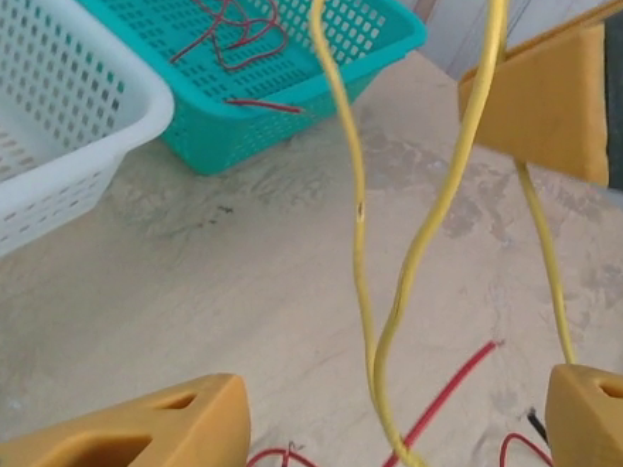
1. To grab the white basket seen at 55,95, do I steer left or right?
Left.
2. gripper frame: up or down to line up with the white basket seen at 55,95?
Go down.
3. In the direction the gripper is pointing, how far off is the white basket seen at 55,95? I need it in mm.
295 mm along the approach axis.
